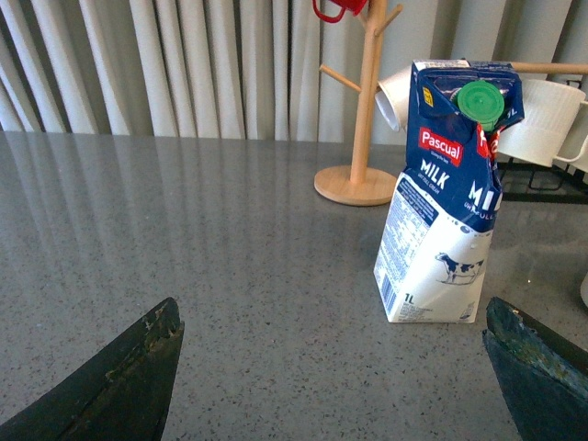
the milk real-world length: 19.4 cm
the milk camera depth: 24.8 cm
